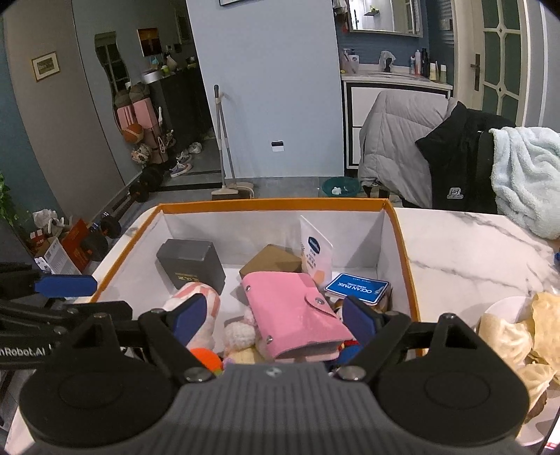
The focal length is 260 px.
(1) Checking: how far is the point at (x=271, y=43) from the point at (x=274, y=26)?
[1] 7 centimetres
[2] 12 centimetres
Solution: 2
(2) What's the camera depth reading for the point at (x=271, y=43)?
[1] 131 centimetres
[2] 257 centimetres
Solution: 1
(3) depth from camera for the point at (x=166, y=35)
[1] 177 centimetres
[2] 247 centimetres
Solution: 2
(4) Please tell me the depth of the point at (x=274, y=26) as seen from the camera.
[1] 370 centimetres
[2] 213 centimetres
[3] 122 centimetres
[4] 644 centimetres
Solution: 3
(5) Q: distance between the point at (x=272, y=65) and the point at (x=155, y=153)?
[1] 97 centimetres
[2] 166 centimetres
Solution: 2
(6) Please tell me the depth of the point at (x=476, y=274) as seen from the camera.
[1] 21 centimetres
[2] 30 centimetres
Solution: 2
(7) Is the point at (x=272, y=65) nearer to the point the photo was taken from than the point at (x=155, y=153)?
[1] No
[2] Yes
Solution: 2
